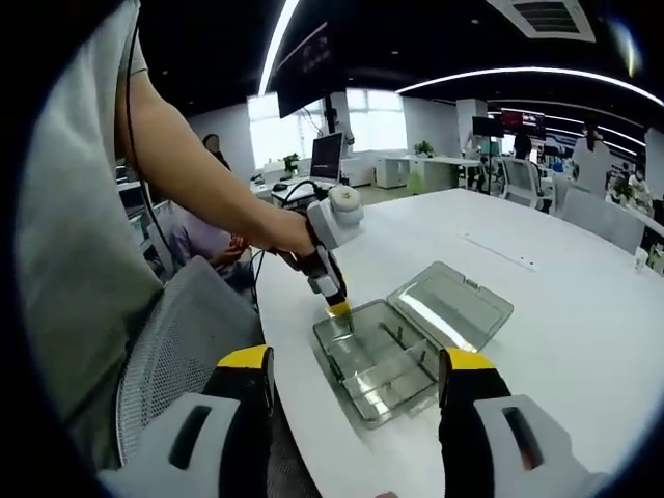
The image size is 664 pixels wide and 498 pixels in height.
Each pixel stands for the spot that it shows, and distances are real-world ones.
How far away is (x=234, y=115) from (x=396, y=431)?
15.162ft

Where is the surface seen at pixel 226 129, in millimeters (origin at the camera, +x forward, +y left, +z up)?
(3162, 2301, 2345)

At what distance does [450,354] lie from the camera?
93mm

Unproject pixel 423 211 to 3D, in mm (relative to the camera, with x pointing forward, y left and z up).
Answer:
(861, -310, 176)

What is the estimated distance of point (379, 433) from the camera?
0.602ft

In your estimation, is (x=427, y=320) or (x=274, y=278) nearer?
(x=427, y=320)

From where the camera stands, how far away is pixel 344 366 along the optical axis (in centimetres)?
27.7

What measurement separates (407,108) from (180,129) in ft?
18.96

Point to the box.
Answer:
(379,358)

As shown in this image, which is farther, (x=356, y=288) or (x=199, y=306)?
(x=356, y=288)

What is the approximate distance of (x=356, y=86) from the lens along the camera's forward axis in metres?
3.89

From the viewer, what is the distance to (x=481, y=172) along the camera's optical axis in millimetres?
3534

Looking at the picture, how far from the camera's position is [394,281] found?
0.45 metres

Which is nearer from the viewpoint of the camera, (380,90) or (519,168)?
(519,168)

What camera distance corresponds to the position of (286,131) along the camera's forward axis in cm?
360.6

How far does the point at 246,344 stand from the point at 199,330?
9.7cm

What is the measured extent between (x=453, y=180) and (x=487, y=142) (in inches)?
43.84

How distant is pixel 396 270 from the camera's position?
0.48 metres
